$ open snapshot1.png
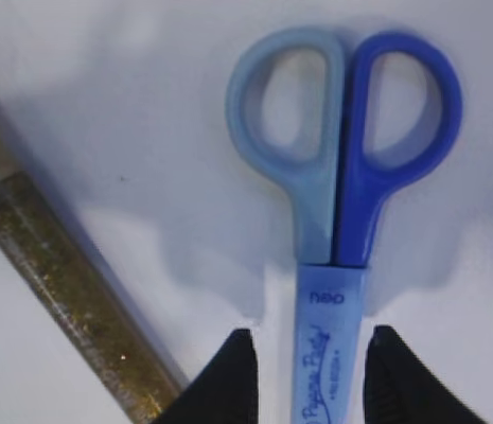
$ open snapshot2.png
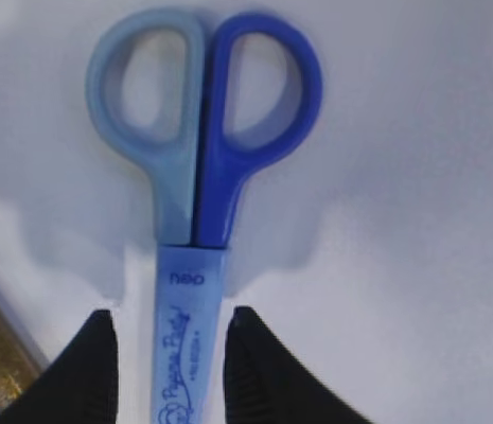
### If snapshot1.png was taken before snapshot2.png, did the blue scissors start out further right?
yes

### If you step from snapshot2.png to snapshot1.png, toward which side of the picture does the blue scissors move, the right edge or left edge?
right edge

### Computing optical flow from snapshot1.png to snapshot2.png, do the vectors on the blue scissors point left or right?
left

